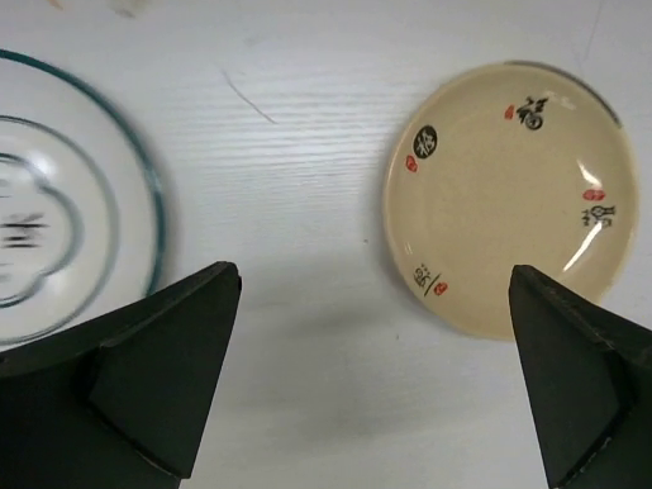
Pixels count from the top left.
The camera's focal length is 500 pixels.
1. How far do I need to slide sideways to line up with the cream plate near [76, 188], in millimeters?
156 millimeters to the left.
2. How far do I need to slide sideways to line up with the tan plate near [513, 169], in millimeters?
77 millimeters to the right.
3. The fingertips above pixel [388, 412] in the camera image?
Yes.
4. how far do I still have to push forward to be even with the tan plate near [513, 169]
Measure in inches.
5.0 inches.
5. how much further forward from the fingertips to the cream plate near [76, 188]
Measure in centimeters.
8.9 centimeters.
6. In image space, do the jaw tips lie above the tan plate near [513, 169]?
No.
